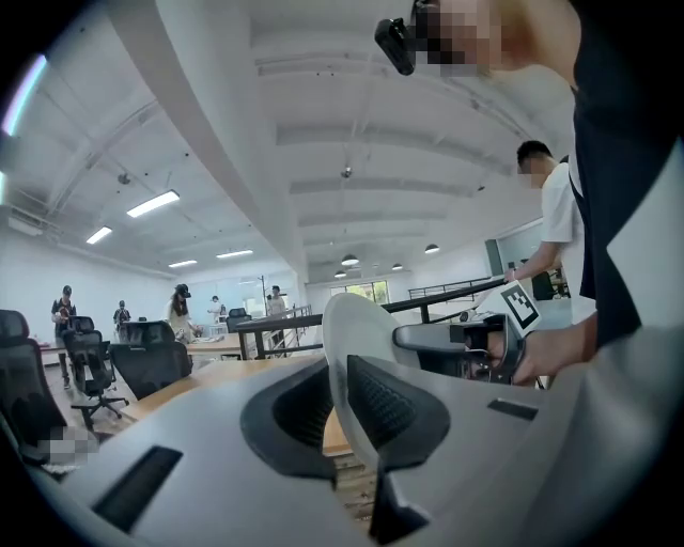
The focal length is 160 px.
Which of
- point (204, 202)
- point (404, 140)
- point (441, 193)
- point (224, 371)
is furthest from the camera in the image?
point (441, 193)

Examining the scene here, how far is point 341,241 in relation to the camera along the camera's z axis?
6335mm

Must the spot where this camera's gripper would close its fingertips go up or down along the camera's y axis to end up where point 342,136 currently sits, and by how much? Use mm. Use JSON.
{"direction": "up", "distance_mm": 2372}

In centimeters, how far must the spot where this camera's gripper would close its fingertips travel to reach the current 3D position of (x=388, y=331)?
8.8

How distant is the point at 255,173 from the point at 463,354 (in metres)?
2.089

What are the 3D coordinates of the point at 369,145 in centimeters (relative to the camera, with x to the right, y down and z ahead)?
(49.4, -242.9, 252.9)

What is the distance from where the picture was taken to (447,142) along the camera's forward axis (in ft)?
7.935

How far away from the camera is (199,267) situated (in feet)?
16.229

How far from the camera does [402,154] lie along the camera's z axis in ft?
9.413

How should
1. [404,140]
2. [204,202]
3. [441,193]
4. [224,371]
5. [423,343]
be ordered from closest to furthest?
1. [423,343]
2. [224,371]
3. [404,140]
4. [204,202]
5. [441,193]

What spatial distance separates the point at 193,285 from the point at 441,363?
735.9 cm

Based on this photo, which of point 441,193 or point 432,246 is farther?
point 432,246

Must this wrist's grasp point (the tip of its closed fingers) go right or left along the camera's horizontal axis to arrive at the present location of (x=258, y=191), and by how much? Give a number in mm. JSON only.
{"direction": "left", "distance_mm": 944}

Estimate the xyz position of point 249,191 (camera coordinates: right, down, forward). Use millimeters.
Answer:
(-893, -807, 1328)

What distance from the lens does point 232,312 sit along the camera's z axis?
279.1cm

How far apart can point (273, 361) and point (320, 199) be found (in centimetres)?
408.4

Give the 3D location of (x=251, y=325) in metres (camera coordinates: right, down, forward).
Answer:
(-0.715, 0.391, 1.148)

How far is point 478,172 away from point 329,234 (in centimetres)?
516.9

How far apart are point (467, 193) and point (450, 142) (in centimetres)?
271.5

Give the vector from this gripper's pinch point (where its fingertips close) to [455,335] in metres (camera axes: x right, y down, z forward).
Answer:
(0.116, 0.013, 0.041)

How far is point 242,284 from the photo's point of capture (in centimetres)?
546.3

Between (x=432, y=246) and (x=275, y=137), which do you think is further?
(x=432, y=246)

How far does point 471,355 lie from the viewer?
0.149 meters

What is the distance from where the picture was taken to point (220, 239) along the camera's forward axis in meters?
4.782

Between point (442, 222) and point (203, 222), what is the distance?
8.349 m

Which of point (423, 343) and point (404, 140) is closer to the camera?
point (423, 343)

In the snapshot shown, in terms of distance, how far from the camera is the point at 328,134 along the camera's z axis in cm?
215.1
